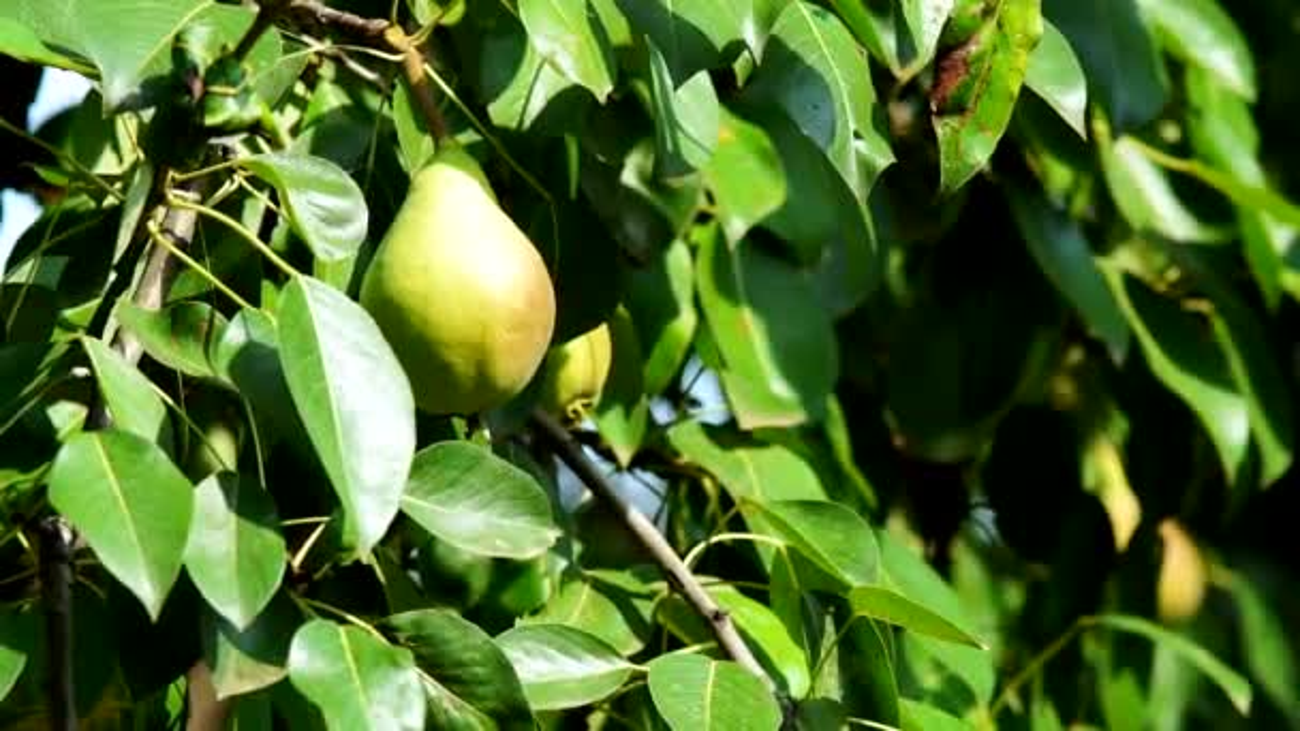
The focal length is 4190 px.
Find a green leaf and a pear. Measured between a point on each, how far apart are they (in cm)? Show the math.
Green leaf: pixel (349, 402), depth ≈ 139.8 cm
Pear: pixel (460, 291), depth ≈ 149.1 cm
Difference in the image plane ≈ 5.1 cm
Depth difference = 149.1 − 139.8 = 9.3 cm
Distance = √(difference in the image plane² + depth difference²) = √(5.1² + 9.3²) = 10.6 cm
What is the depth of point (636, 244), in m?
1.811
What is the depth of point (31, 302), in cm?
159.3
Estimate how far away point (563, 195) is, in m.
1.725
